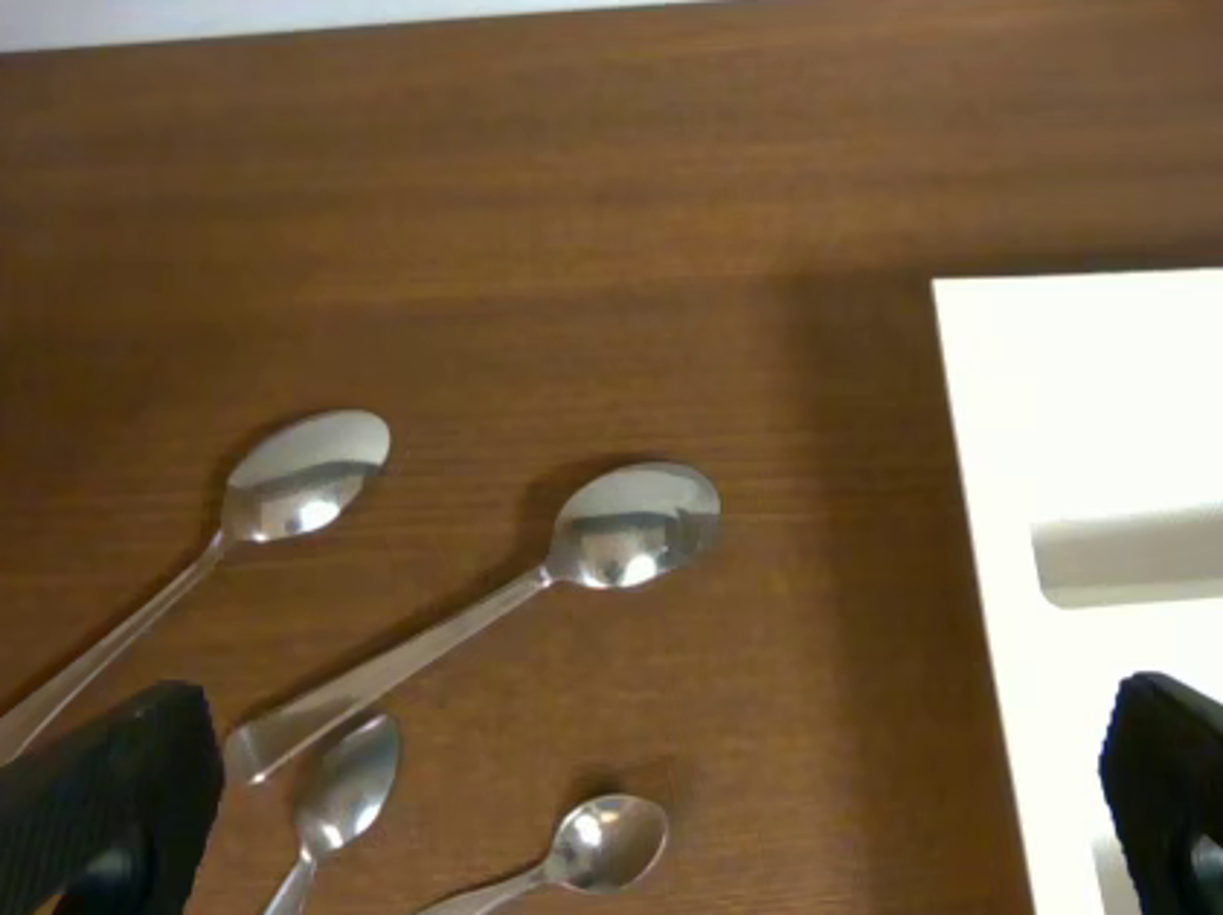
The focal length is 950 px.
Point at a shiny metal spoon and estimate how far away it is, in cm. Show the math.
Pixel: (347, 797)
Edge pixels: (298, 799), (358, 835)
Apparent size = sqrt((358 - 298)^2 + (835 - 799)^2) = 70 px
Physical size: about 2.3 cm
Distance = focal length * physical size / apparent size = 950 * 2.3 / 70 = 31.2 cm
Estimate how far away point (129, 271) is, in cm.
38.6
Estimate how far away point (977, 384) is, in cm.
30.5
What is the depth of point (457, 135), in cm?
41.2
